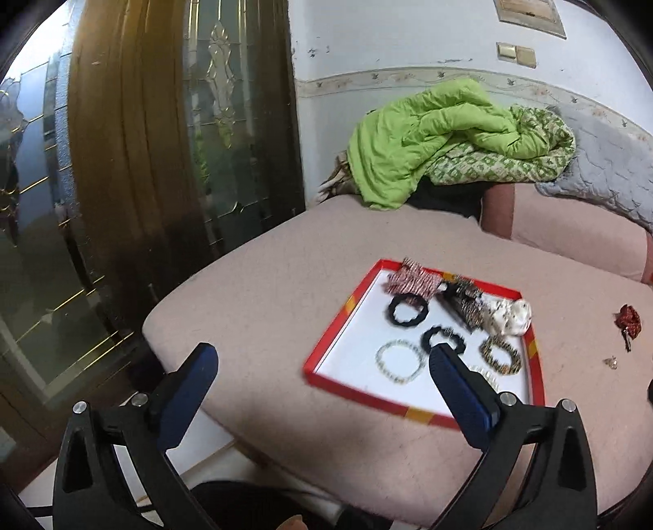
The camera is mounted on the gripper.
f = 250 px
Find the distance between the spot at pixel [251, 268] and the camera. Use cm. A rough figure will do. Its depth is about 49 cm.
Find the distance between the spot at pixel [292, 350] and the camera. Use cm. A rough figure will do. Its depth is about 30 cm.
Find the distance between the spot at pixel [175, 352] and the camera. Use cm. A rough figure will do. Its depth is about 32 cm.
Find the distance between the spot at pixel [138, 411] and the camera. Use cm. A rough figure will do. Its depth is about 5 cm.
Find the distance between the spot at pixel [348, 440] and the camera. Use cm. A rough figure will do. Its depth is about 20 cm.
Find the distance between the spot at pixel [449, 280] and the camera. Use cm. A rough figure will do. Its depth is about 39 cm.
